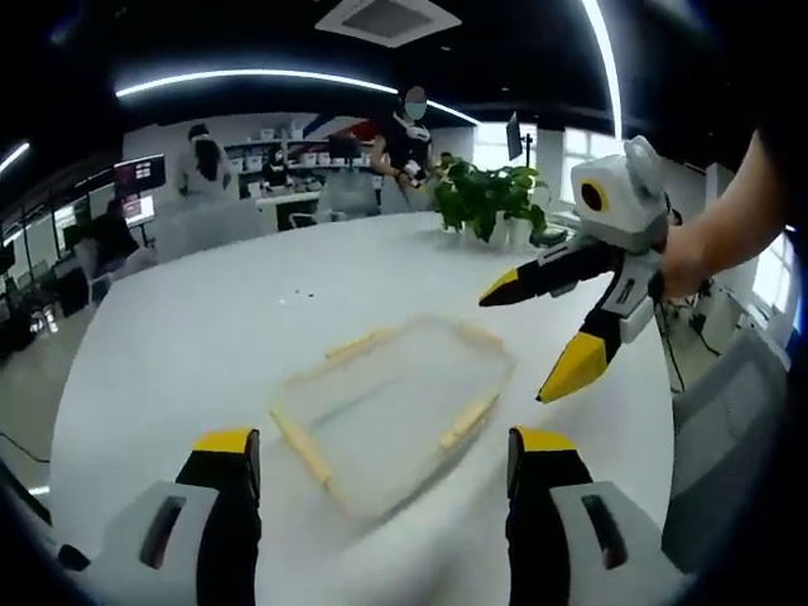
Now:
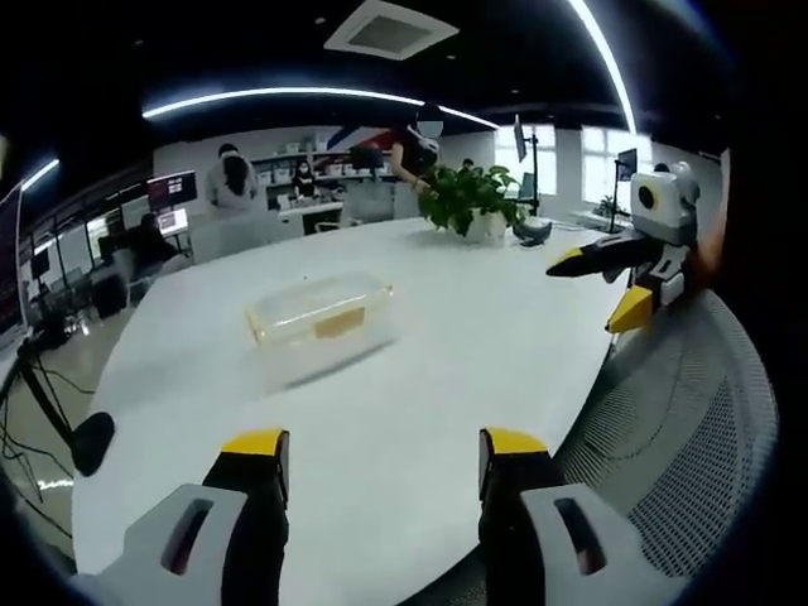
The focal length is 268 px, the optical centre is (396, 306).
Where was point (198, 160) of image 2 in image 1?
[170, 145]
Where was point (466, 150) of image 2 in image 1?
[446, 144]
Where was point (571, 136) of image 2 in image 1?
[553, 137]
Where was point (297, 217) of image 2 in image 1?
[270, 207]
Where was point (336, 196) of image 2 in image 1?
[310, 186]
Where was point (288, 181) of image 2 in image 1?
[259, 168]
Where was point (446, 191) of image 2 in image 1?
[474, 189]
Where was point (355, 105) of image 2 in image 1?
[338, 92]
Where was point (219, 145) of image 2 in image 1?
[190, 127]
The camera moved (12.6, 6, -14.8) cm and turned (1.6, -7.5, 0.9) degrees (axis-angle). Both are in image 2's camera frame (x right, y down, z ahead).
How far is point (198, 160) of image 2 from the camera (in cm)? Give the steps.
In image 1: (170, 145)
Lens distortion: too large to triangulate
Depth by eye ≈ 349.2 cm
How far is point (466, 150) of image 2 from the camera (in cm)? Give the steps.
In image 1: (446, 144)
Lens distortion: too large to triangulate
Depth by eye ≈ 576.7 cm
